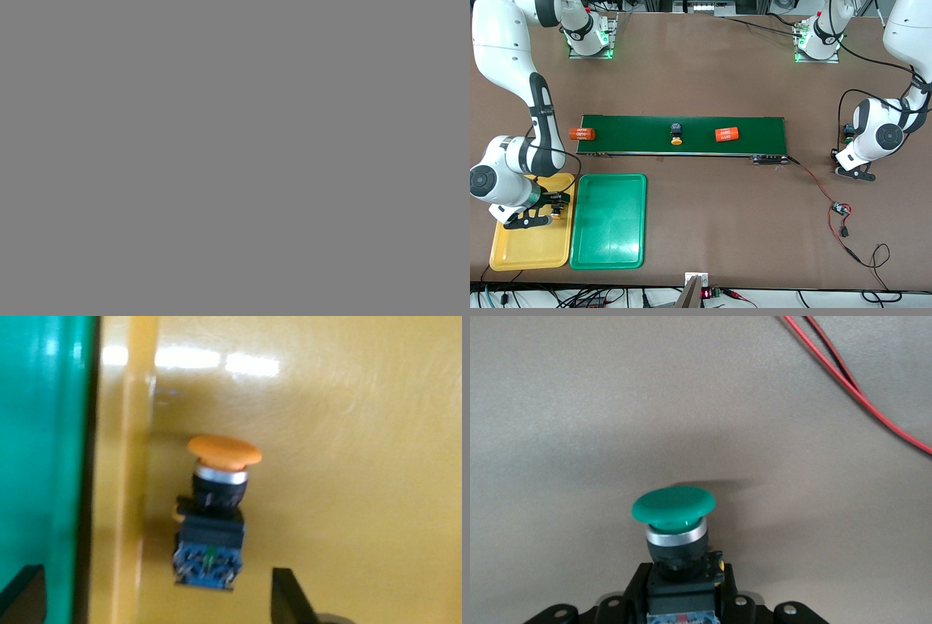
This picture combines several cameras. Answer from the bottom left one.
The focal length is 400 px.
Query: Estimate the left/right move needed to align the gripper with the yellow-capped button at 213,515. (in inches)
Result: right: 1.0 in
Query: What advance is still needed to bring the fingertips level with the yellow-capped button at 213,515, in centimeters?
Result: 4.6 cm
